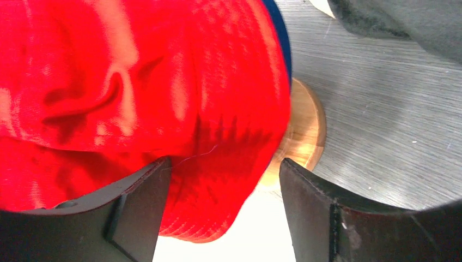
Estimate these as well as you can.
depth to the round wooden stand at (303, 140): 10.7 in
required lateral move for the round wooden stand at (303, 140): Right
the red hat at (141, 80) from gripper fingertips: 2.7 in
